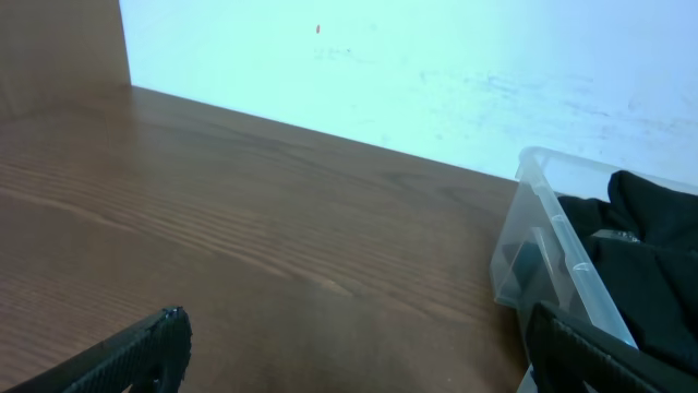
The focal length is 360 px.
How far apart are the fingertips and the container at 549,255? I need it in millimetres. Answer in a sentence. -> From the end effector fingertips to the container at 549,255 it is 202 millimetres.
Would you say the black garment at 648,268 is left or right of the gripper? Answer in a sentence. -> The side of the gripper that the black garment at 648,268 is on is the right.
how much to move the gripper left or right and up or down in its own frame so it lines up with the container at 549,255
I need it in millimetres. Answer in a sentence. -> The sideways and vertical offset from the gripper's axis to the container at 549,255 is 137 millimetres to the right and 71 millimetres down.
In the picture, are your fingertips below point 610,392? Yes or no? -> No.
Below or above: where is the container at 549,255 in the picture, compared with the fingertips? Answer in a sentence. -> In the picture, the container at 549,255 is above the fingertips.
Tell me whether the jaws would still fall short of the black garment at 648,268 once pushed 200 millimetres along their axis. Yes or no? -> no
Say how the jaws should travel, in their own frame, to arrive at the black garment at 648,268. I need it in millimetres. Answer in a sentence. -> The fingertips will meet the black garment at 648,268 after a gripper-frame move of 173 millimetres to the right, 54 millimetres down and 94 millimetres forward.
